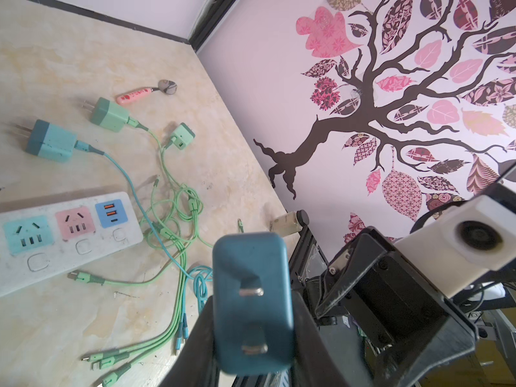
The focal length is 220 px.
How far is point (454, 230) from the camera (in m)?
0.15
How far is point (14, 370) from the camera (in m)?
0.21
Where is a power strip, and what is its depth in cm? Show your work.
Position in the image: (56, 268)
Endpoints: (15, 209), (42, 280)
Apparent size = √((42 - 15)² + (280 - 209)²) = 76 px
Physical size ≈ 7.8 cm
Depth = focal length × physical size / apparent size = 220 × 7.8 / 76 = 22.6 cm
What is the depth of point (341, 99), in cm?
66.3
